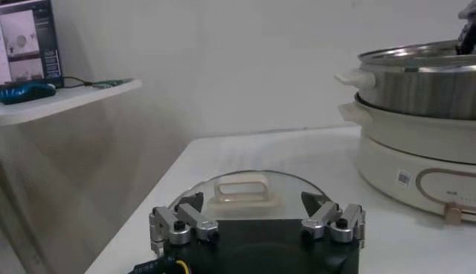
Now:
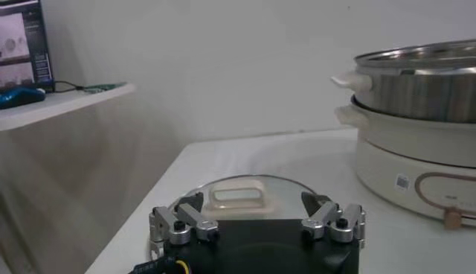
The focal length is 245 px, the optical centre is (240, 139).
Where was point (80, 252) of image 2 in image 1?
[86, 244]
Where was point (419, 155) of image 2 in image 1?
[421, 151]
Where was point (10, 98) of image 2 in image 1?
[23, 93]
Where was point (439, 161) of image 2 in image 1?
[440, 157]
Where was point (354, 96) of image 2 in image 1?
[358, 93]
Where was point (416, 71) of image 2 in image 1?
[420, 69]
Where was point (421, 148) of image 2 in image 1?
[423, 144]
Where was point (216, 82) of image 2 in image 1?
[222, 78]
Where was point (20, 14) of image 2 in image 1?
[30, 11]
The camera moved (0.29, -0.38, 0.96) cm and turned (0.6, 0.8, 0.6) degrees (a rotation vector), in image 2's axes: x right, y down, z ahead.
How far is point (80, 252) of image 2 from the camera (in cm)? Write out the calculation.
Match in image 1: (86, 244)
Lens distortion: small
Without the rotation = (86, 244) rotated by (-0.6, -0.8, -0.6) degrees = (82, 250)
Disparity in x = 82 - 80 = 2 px, too small to triangulate
Estimated depth: about 100.8 cm
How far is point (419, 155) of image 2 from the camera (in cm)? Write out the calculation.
Match in image 1: (421, 151)
Lens distortion: small
Without the rotation = (421, 151) rotated by (-0.6, -0.8, -0.6) degrees = (416, 152)
Disparity in x = 416 - 419 = -3 px, too small to triangulate
Estimated depth: about 32.0 cm
